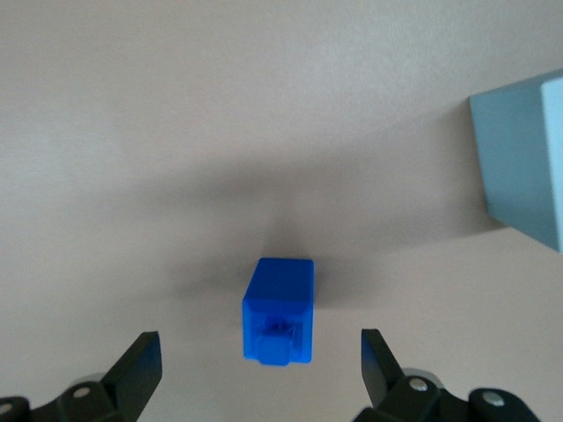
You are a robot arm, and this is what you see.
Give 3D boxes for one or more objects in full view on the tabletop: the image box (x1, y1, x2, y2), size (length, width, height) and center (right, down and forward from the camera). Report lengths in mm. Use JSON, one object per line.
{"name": "blue plastic block", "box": [242, 258, 314, 366], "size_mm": [44, 43, 85], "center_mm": [0, 68, 242]}

